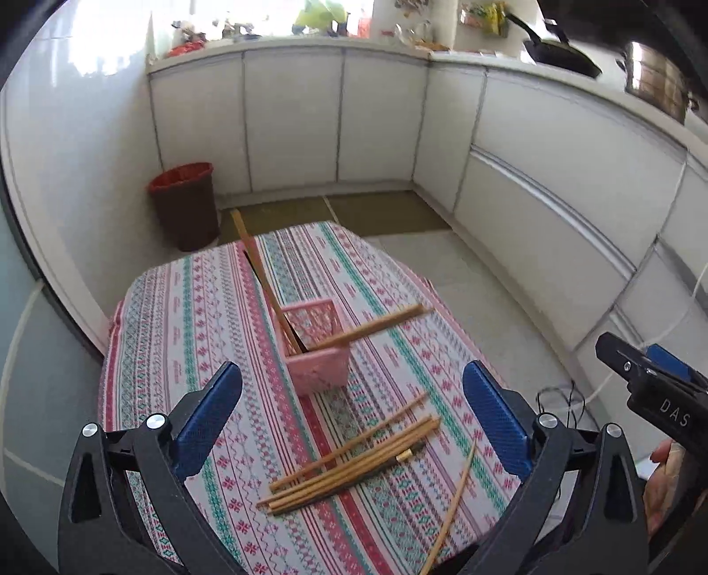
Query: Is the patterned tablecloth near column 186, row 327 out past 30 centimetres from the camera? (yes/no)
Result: yes
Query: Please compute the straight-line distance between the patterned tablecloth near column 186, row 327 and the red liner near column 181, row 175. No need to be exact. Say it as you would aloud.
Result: eighty-four centimetres
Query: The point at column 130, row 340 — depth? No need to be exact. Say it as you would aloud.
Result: thirty-five centimetres
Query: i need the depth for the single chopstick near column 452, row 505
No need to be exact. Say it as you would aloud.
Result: twenty-three centimetres
